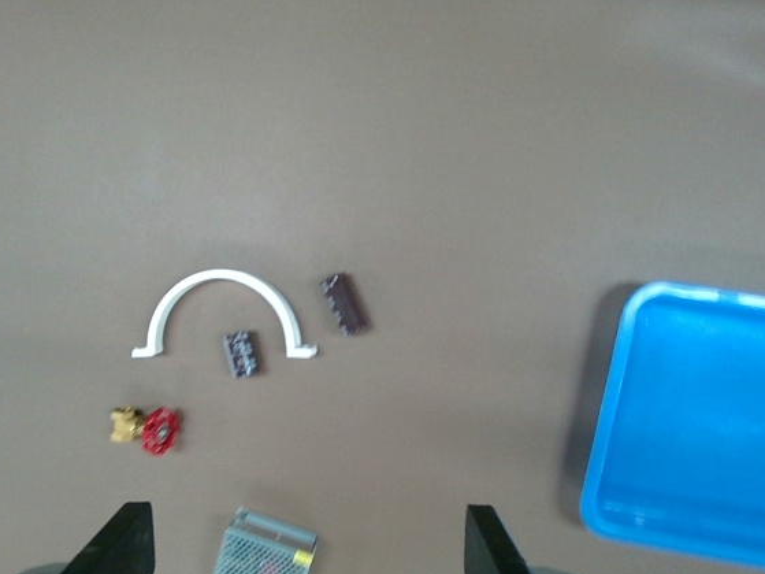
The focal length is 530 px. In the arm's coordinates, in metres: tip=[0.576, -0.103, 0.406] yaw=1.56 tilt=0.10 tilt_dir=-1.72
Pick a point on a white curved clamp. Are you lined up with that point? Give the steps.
White curved clamp: pixel (297, 351)
Going straight down, the gripper lands at: (369, 361)
Error right in the image ≈ -0.074 m
Error up in the image ≈ 0.015 m
Image right, in the arm's axes = (cos(yaw), sin(yaw)) = (cos(1.56), sin(1.56)) = (0.011, 1.000)
Image up, in the arm's axes = (-sin(yaw), cos(yaw)) = (-1.000, 0.011)
Move = error right * image right + error up * image up = -0.074 * (0.011, 1.000) + 0.015 * (-1.000, 0.011) = (-0.016, -0.074) m
Target = tip + move = (0.576, -0.103) + (-0.016, -0.074) = (0.560, -0.177) m
Length of the move = sqrt((-0.016)^2 + (-0.074)^2) = 0.076 m
Lined up (within 0.02 m)? 0.076 >= 0.02, so no
